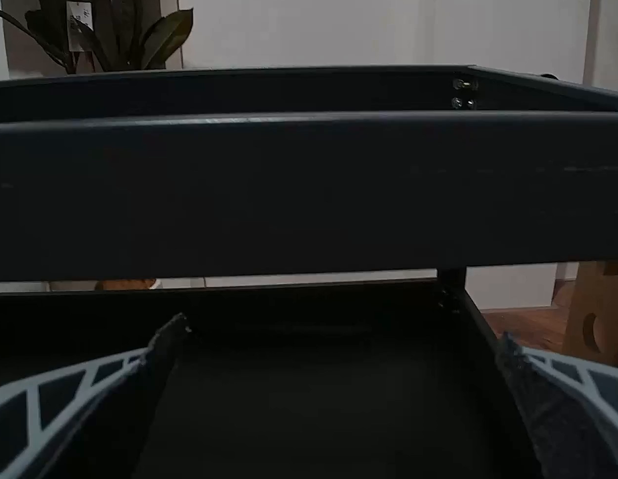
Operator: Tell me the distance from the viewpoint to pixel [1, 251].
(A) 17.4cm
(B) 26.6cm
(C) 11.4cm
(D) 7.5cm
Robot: (A) 17.4cm
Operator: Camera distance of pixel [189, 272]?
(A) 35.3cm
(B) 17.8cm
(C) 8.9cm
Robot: (B) 17.8cm
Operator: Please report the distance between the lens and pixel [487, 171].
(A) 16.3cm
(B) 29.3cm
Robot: (A) 16.3cm
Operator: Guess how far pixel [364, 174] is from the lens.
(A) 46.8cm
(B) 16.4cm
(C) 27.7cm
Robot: (B) 16.4cm
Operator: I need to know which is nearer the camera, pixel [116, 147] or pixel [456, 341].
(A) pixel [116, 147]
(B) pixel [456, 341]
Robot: (A) pixel [116, 147]
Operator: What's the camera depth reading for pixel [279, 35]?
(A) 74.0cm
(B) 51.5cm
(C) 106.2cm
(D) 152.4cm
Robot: (D) 152.4cm
